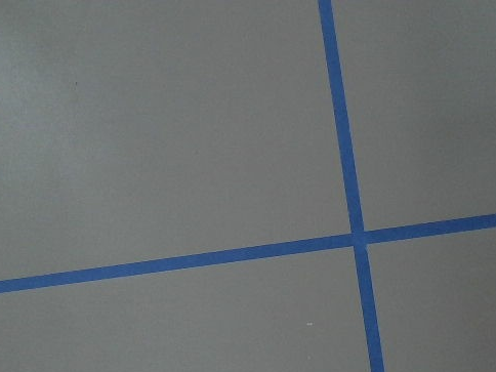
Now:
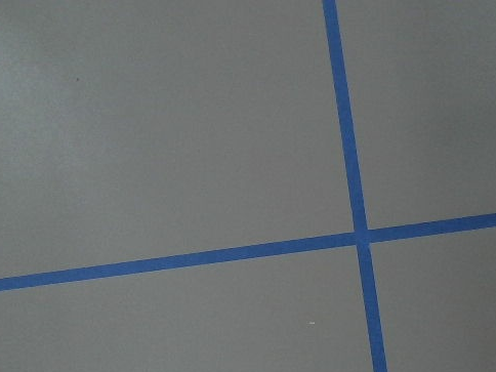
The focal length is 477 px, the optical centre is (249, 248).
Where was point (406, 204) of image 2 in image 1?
[403, 205]
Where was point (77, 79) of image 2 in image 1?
[76, 82]
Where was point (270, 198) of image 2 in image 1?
[267, 200]
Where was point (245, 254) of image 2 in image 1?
[243, 256]
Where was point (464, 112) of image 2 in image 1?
[460, 114]
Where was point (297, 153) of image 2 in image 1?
[294, 155]
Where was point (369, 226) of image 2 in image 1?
[366, 228]
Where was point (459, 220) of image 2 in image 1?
[456, 221]
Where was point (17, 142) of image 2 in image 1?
[17, 146]
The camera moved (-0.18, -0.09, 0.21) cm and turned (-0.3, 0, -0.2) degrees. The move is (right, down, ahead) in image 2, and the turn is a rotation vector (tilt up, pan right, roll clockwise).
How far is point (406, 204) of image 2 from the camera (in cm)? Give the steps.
In image 1: (403, 205)
Lens distortion: small
With the camera's turn undone = (403, 205) rotated by (0.3, 0, 0.2) degrees = (403, 203)
Shift in x = 403 − 406 = -3 px, too small to triangulate
Estimated depth ≈ 35.7 cm
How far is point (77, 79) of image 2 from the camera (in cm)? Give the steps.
In image 1: (76, 82)
Lens distortion: small
With the camera's turn undone = (76, 82) rotated by (0.3, 0, 0.2) degrees = (76, 79)
Shift in x = 76 − 77 = -1 px, too small to triangulate
Estimated depth ≈ 38.8 cm
